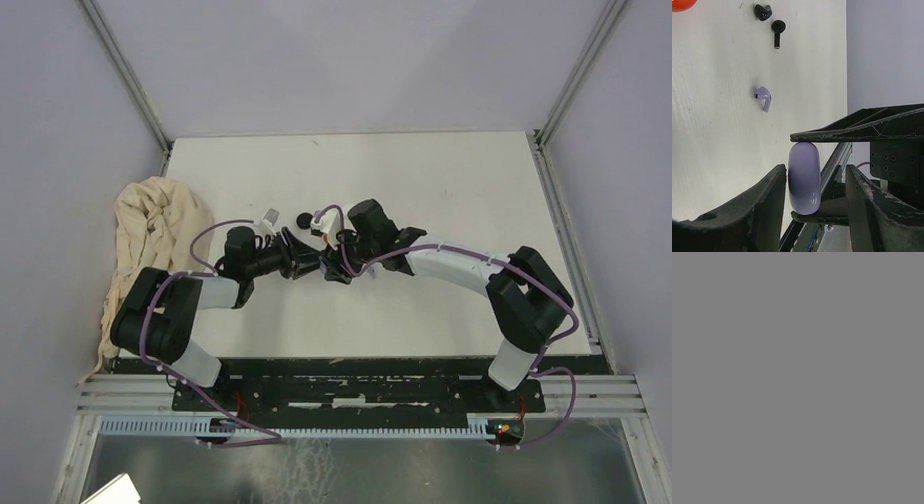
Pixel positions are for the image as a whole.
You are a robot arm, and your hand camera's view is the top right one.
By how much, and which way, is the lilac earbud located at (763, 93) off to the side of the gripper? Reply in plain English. The side offset from the fingertips to the lilac earbud located at (763, 93) works out to 57 mm to the left.
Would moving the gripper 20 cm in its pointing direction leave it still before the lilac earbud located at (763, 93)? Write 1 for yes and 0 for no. 0
